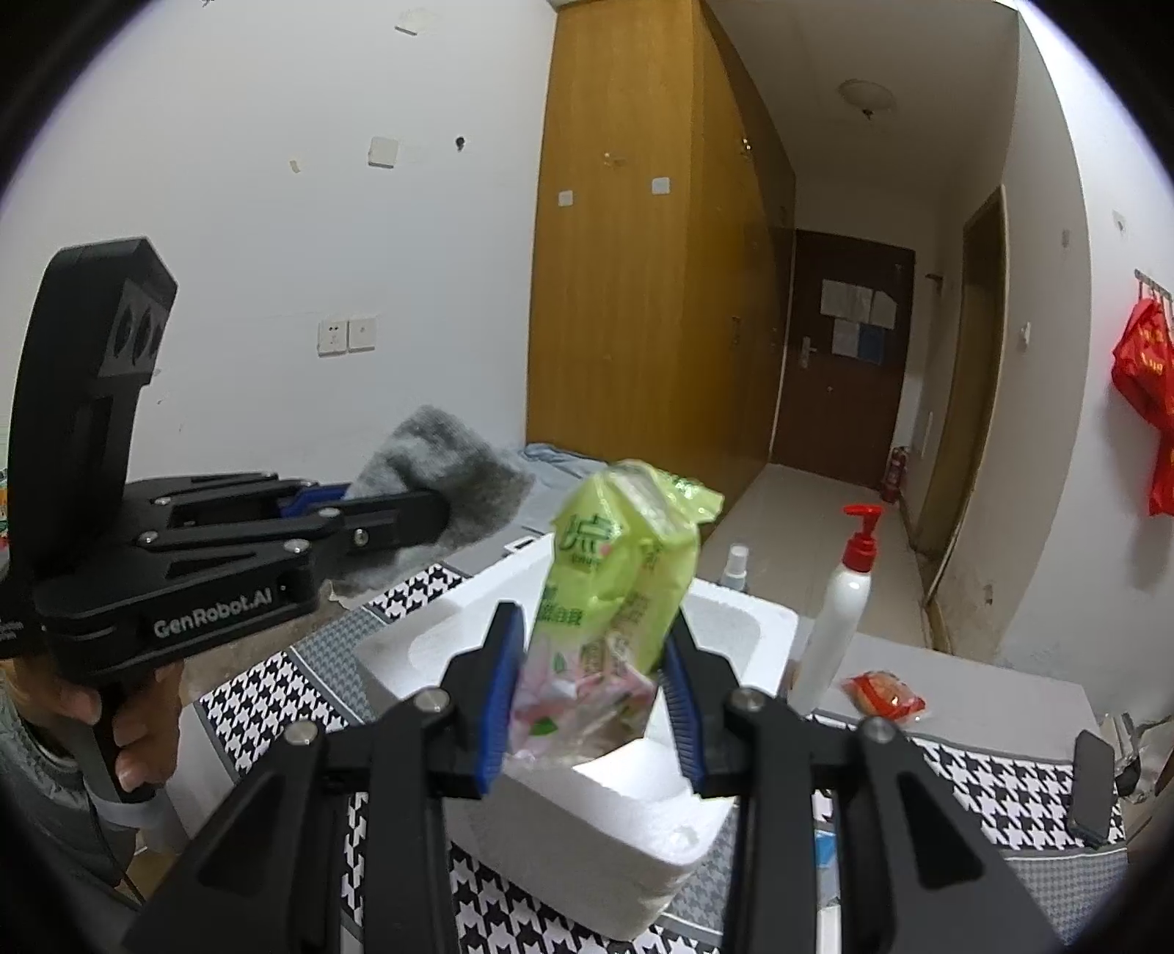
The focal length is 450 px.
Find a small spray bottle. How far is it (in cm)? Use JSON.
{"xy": [734, 567], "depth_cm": 38.7}
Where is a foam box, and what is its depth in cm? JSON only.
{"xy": [588, 808], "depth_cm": 12.7}
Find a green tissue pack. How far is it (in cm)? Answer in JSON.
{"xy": [624, 566], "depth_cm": 9.6}
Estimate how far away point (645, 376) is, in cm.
142.5
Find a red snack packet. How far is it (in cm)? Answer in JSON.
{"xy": [885, 694], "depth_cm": 33.3}
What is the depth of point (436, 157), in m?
0.991
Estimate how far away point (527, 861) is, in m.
0.166
